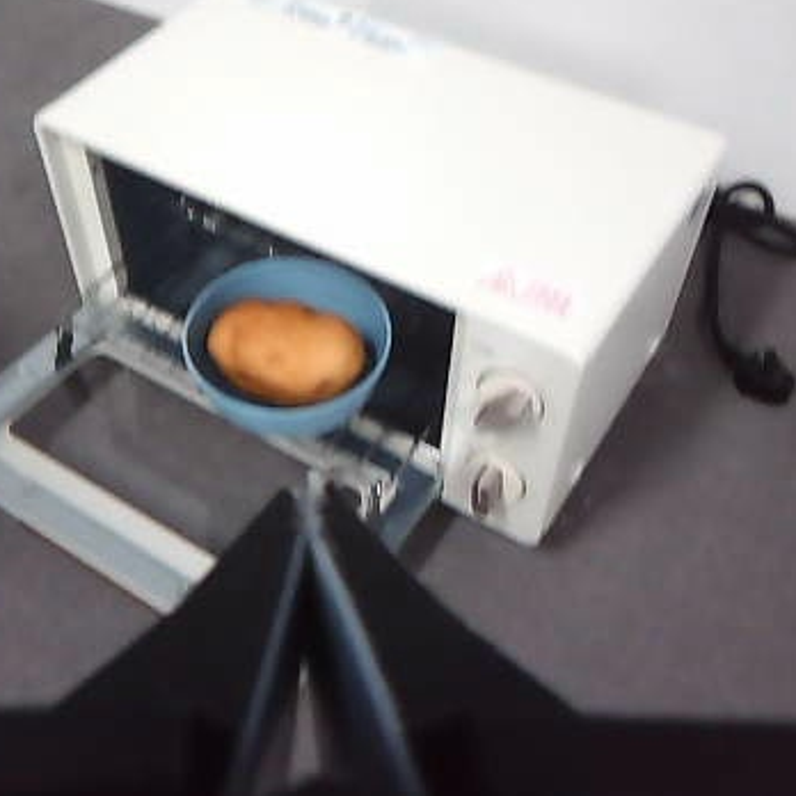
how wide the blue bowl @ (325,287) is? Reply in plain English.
0.118 meters, roughly.
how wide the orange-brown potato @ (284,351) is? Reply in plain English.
0.061 meters, roughly.
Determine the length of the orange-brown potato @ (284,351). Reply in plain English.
Around 0.092 meters long.
